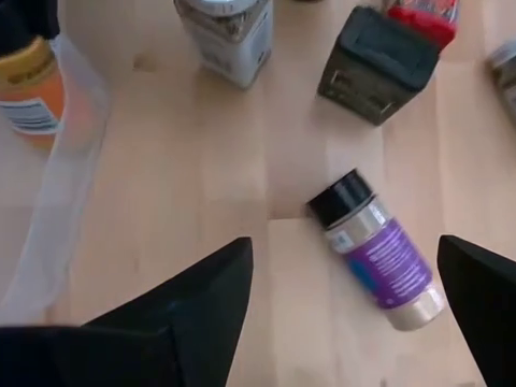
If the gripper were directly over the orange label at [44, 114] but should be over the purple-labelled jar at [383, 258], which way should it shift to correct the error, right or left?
Right
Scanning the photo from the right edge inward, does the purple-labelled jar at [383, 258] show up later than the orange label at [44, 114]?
No
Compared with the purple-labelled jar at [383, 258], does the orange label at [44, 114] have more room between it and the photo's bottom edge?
Yes
